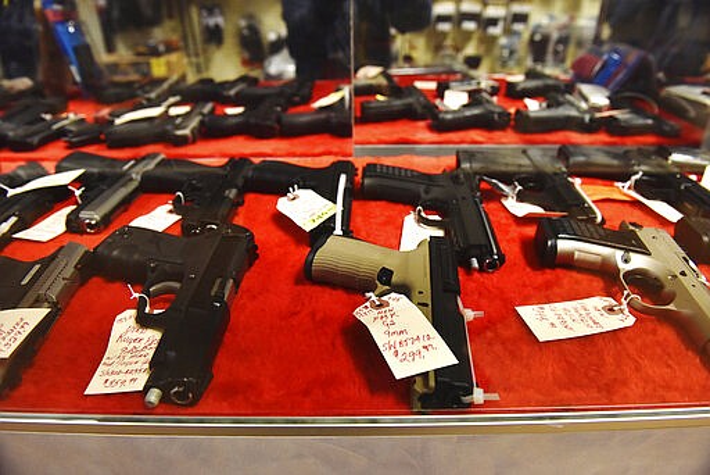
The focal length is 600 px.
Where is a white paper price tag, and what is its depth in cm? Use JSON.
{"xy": [574, 318], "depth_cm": 41.5}
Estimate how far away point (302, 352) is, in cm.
40.1
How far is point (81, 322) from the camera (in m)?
0.420
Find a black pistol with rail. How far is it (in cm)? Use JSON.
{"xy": [190, 304], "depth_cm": 39.8}
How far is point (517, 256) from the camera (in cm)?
50.5
